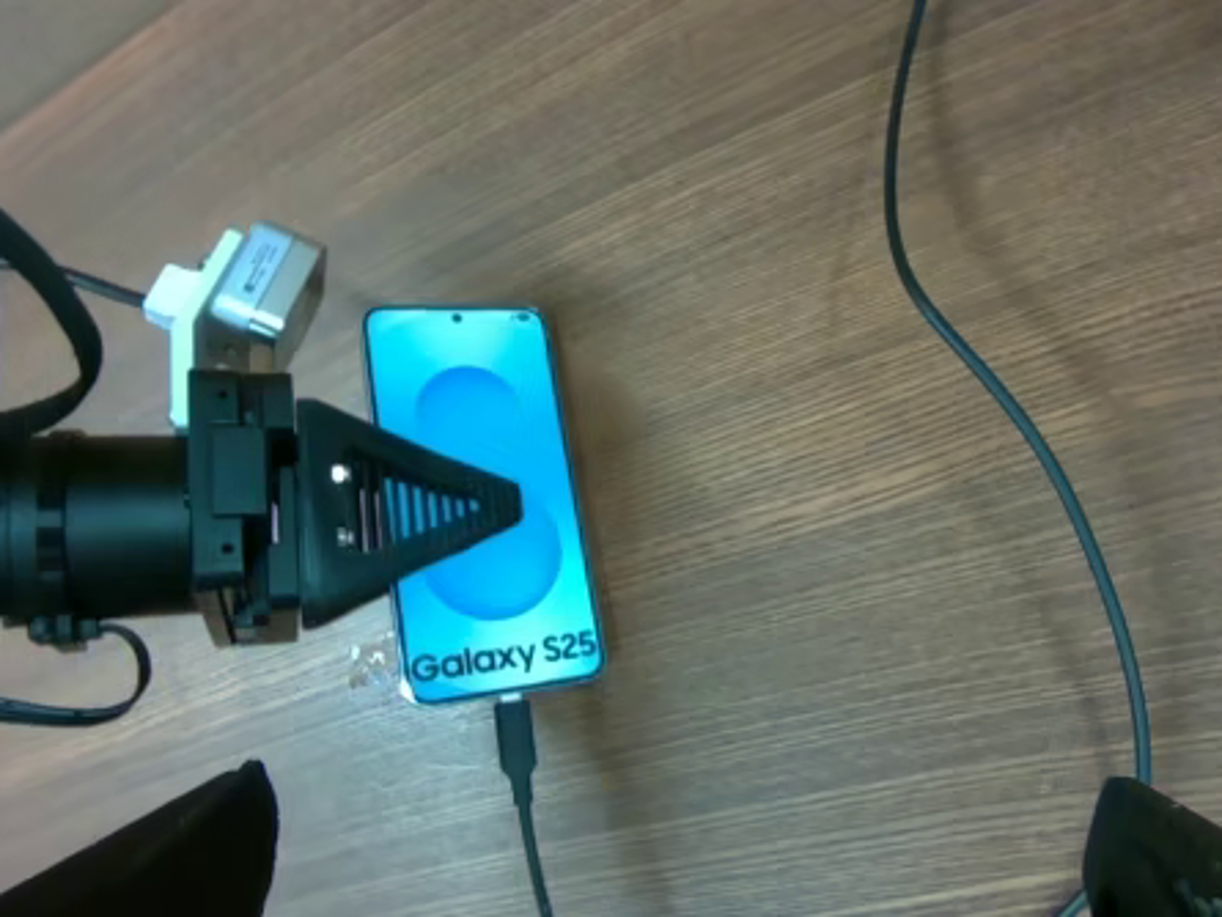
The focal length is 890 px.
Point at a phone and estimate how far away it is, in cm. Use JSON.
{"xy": [498, 608], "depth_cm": 30.5}
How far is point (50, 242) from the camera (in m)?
0.498
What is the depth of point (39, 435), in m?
0.264
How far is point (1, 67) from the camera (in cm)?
49.7
